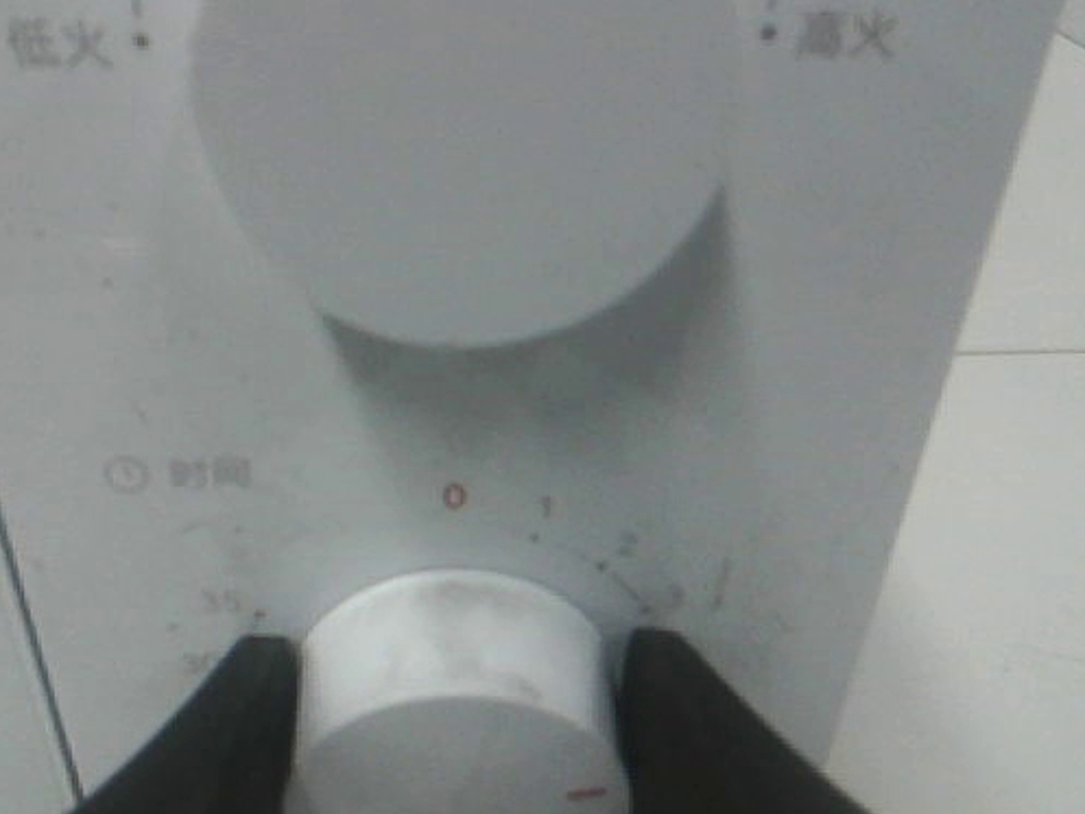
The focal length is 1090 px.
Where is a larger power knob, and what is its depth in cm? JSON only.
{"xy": [459, 132], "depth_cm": 7.2}
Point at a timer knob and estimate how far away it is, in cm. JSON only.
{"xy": [450, 734], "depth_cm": 10.6}
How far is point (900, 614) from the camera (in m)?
0.29
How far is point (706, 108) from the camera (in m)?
0.07
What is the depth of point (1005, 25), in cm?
8.7
